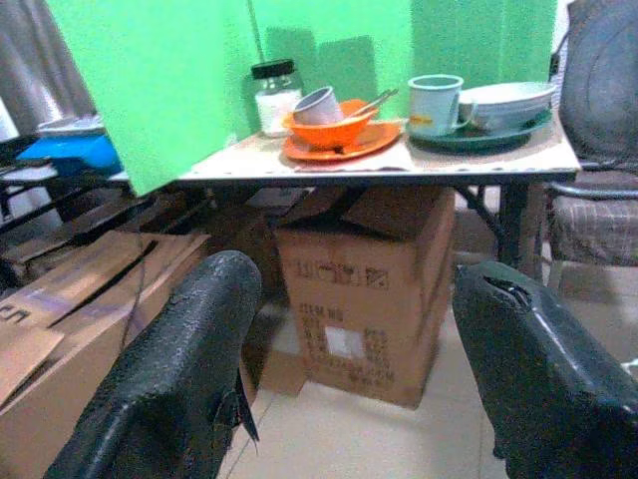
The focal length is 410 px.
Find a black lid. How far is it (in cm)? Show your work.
Pixel: (277, 67)
Opposite edges: (252, 72), (293, 65)
Apparent size = sqrt((293 - 252)^2 + (72 - 65)^2) = 42 px
Physical size ≈ 8.5 cm
Depth = focal length * physical size / apparent size = 410 * 8.5 / 42 = 83.0 cm
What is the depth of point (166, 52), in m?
0.721
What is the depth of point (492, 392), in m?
0.081
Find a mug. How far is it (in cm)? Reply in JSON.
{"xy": [435, 94], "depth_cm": 59.9}
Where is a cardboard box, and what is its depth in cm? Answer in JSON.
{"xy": [366, 253], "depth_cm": 83.2}
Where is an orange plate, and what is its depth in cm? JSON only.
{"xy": [377, 135], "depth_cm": 76.7}
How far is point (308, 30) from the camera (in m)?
0.863
